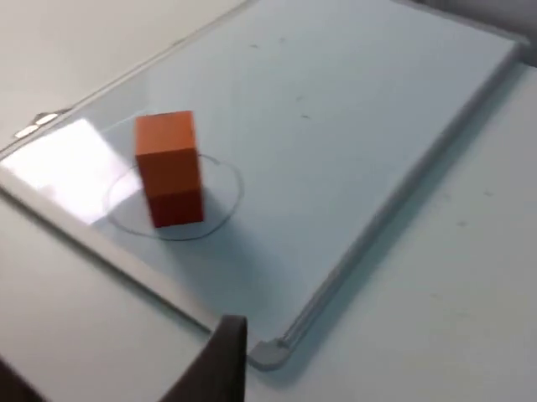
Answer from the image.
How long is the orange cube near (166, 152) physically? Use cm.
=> 10.5
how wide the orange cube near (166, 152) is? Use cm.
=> 4.8
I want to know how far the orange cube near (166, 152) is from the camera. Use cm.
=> 41.6
